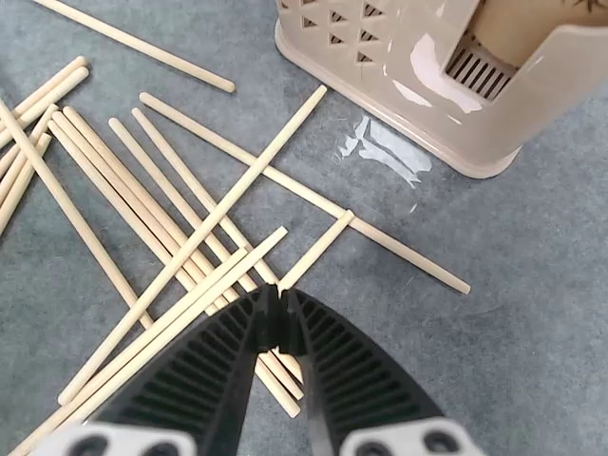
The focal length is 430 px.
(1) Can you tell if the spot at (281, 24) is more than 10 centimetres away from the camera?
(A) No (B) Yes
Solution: (B) Yes
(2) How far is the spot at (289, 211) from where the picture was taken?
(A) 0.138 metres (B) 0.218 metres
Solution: (B) 0.218 metres
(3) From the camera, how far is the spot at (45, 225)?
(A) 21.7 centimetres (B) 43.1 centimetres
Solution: (A) 21.7 centimetres
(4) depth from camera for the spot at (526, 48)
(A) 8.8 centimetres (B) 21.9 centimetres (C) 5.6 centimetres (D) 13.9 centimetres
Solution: (D) 13.9 centimetres
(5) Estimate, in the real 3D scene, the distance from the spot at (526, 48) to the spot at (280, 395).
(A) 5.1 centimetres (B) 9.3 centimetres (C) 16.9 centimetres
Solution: (C) 16.9 centimetres
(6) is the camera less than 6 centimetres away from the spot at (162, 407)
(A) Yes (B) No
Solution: (B) No
